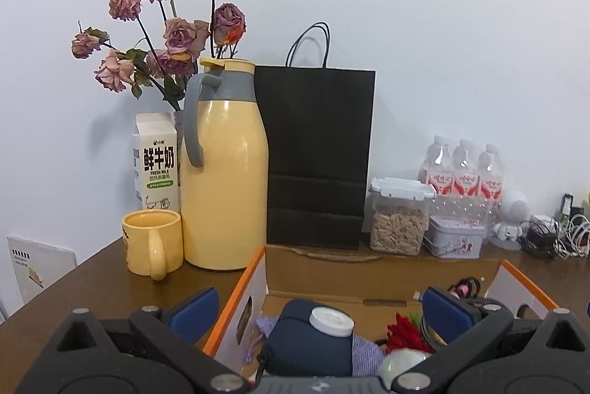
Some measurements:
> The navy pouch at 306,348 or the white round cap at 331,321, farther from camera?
the white round cap
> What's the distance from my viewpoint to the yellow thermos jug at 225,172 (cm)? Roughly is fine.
43 cm
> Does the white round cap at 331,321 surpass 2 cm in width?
yes
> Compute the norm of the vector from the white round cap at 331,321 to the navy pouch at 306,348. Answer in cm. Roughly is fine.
4 cm
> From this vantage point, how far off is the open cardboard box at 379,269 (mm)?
394 mm
